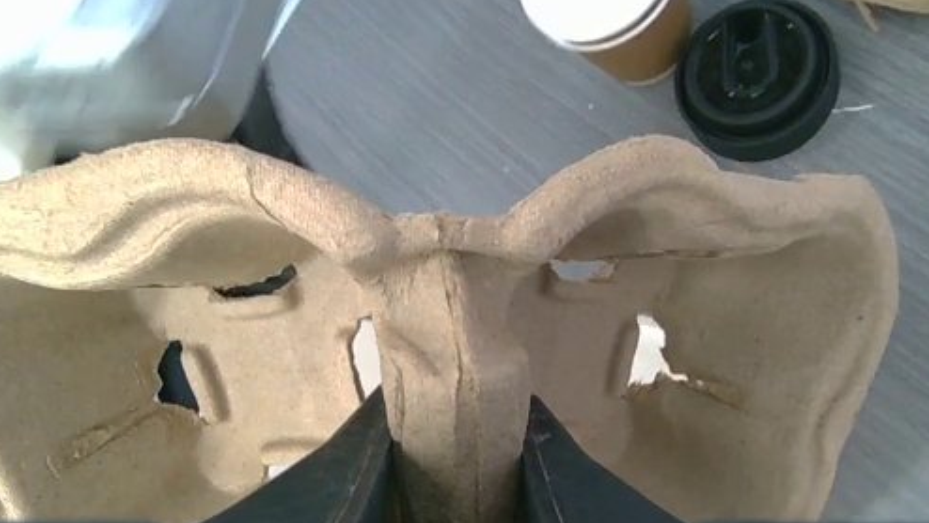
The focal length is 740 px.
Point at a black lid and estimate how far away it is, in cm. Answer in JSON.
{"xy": [758, 70], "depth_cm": 41.0}
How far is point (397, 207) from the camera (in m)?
0.568
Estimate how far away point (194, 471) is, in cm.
16.9
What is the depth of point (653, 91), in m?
0.479
